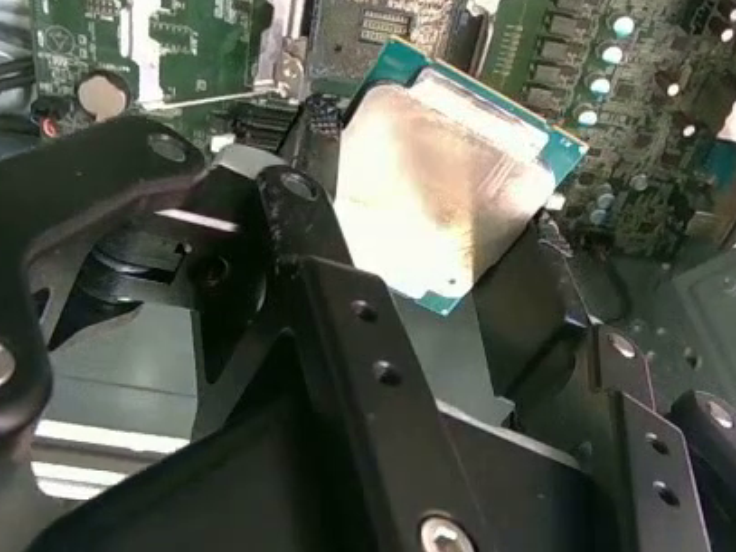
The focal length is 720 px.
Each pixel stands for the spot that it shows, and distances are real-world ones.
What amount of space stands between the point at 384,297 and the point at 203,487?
0.035m

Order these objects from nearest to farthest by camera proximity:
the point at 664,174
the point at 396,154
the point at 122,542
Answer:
the point at 122,542 → the point at 396,154 → the point at 664,174

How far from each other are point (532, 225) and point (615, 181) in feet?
0.664

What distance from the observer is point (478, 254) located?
0.151 metres

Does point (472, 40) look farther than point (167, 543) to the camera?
Yes

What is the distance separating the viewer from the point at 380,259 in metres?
0.153

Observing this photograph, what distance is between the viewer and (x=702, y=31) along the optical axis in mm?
282

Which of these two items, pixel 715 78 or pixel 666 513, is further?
pixel 715 78

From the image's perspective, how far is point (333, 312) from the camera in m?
0.083

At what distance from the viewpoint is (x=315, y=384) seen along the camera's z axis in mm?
78

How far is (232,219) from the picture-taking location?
0.350ft

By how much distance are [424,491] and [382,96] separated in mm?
82

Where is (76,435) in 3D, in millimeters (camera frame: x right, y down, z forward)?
(-86, 47, 216)

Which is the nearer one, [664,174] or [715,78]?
[715,78]

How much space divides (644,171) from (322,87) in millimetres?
150

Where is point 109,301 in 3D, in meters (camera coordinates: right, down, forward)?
(-0.036, 0.003, 0.099)

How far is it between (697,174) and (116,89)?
259mm

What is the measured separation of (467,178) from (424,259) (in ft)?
0.072

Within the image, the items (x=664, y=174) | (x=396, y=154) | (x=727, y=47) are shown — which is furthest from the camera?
(x=664, y=174)

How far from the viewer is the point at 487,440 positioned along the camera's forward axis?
0.088 meters

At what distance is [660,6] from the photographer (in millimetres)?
276

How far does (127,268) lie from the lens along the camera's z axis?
101 mm

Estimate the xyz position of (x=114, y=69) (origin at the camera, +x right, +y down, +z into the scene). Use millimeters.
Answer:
(-107, -87, 300)
